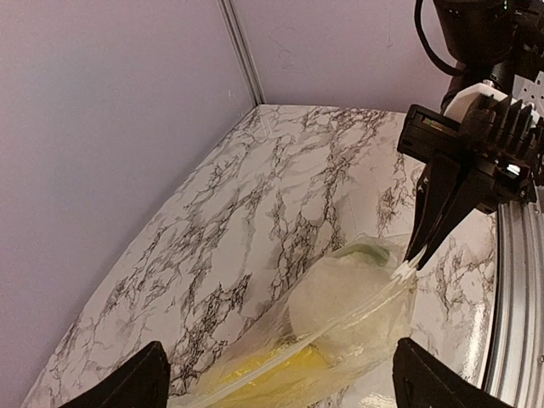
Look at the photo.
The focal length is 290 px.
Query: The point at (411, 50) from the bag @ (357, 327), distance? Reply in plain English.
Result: About 68.3 cm.
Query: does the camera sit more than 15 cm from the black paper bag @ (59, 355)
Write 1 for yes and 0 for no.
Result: I can't answer that: there isn't a black paper bag in the photo.
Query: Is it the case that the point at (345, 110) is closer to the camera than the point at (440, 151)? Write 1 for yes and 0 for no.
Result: 0
